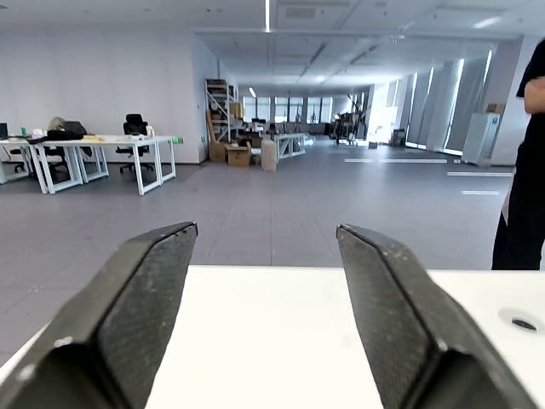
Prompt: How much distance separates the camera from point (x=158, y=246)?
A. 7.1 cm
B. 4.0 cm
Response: A

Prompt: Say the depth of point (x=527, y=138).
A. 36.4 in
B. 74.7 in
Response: A

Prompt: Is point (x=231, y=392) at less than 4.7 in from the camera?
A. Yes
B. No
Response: B

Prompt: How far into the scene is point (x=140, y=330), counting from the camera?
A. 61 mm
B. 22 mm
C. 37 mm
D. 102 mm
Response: A

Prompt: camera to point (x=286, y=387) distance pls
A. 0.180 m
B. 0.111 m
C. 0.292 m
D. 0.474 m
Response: C

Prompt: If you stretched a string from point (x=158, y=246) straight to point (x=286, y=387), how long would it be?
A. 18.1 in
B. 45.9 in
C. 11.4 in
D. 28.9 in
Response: C

